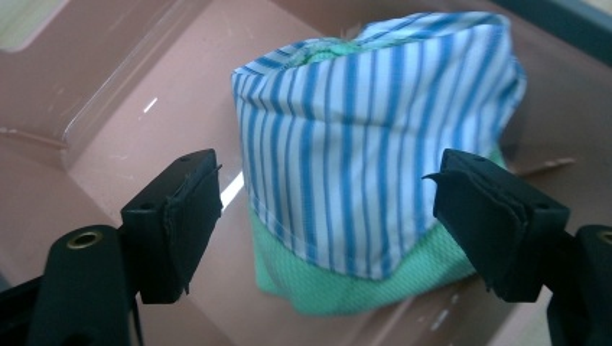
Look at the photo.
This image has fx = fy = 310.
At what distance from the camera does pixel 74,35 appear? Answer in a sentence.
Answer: It's 18.3 centimeters away.
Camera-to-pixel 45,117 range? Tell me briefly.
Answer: Somewhere near 19.7 centimeters.
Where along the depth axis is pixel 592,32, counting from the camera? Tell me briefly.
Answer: 9.9 centimeters, roughly.
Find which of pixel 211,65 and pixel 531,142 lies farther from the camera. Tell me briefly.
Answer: Looks like pixel 211,65.
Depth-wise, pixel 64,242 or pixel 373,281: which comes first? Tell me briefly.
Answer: Pixel 64,242.
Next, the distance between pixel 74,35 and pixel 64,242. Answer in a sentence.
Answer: They're about 17.4 centimeters apart.
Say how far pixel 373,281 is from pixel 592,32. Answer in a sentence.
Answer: It comes to 12.6 centimeters.
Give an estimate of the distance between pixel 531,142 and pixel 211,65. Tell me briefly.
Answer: 19.3 centimeters or so.
